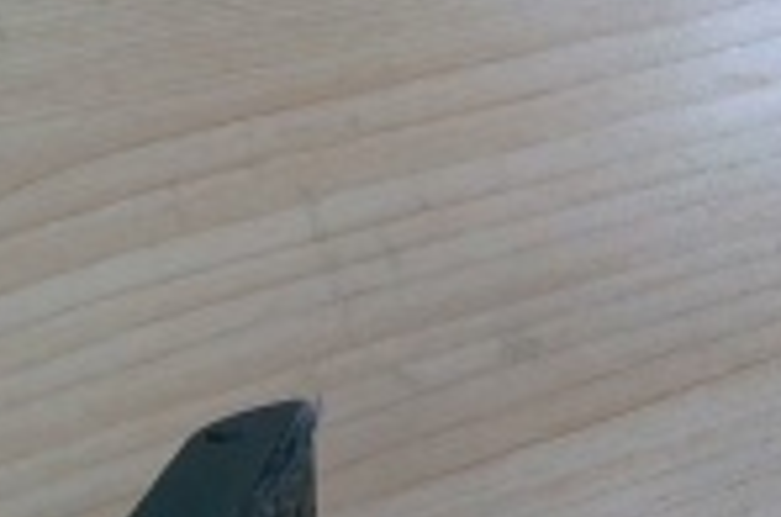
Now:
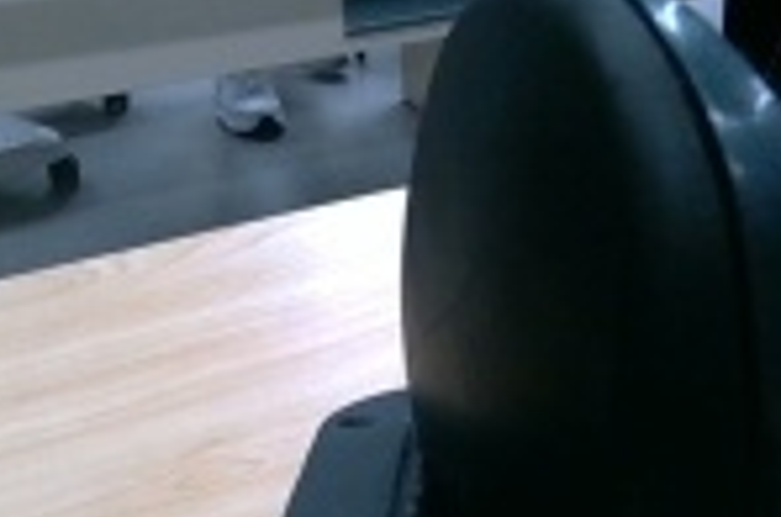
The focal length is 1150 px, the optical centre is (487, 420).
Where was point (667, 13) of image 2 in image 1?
out of view
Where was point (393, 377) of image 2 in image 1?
out of view
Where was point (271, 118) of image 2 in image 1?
out of view
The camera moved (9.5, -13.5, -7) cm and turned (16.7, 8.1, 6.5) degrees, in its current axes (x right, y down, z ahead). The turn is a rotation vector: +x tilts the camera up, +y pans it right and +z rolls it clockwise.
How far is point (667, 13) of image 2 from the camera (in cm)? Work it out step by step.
Match in image 1: out of view, so can't triangulate
Estimated depth ≈ 7.7 cm
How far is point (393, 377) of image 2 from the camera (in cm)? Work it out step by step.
Match in image 1: out of view, so can't triangulate
Estimated depth ≈ 47.6 cm
